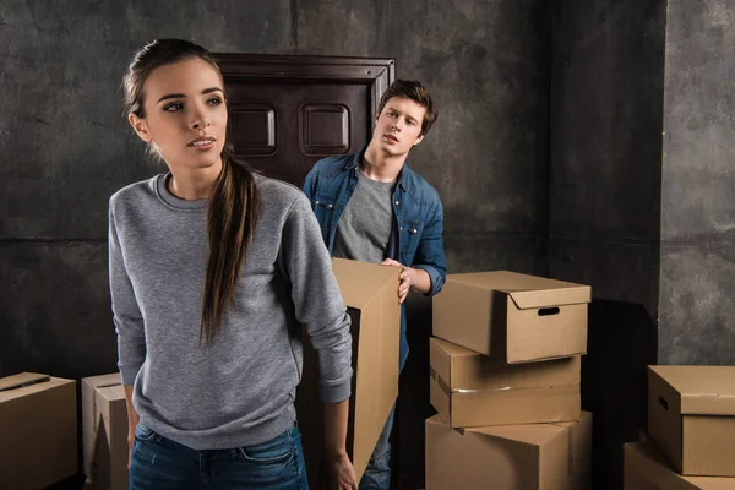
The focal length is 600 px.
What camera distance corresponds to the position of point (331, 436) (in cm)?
101

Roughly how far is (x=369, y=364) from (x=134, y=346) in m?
0.48

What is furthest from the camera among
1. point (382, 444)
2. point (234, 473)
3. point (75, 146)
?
point (75, 146)

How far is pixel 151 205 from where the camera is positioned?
94 centimetres

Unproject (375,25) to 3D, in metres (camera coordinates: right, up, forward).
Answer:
(0.04, 1.04, 2.84)

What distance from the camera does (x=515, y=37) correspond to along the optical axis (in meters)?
2.96

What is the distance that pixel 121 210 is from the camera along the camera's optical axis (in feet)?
3.15

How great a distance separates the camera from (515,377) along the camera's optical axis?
2346mm

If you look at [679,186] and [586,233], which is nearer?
[679,186]

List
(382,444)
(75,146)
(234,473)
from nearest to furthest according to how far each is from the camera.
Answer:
(234,473) → (382,444) → (75,146)

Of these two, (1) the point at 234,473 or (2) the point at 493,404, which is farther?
(2) the point at 493,404

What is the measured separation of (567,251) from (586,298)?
66cm

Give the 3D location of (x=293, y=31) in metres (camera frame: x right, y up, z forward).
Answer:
(-0.34, 0.99, 2.79)

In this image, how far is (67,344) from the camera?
277 cm

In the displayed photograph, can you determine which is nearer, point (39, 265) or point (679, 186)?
point (679, 186)

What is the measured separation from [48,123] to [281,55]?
108 cm

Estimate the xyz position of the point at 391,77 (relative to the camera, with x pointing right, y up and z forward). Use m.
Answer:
(0.11, 0.80, 2.86)

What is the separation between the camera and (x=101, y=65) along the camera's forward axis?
2.68 metres

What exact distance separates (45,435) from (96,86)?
1.52 metres

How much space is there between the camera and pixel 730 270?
7.29 ft

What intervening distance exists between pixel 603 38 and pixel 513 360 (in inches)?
56.7

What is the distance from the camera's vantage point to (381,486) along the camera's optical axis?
85.0 inches

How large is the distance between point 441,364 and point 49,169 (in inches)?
76.2
